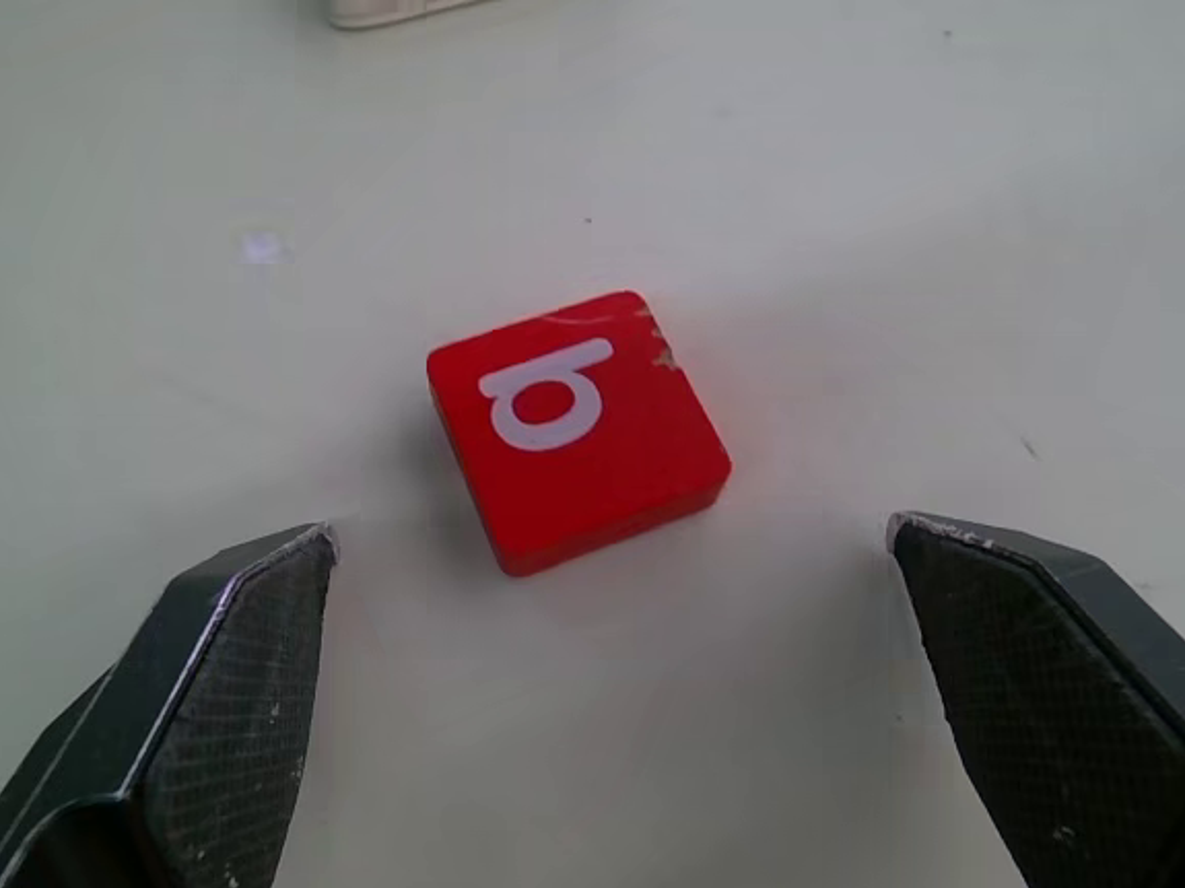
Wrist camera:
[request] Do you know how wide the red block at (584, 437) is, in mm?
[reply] 30 mm
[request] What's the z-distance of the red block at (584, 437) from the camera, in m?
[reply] 0.101 m
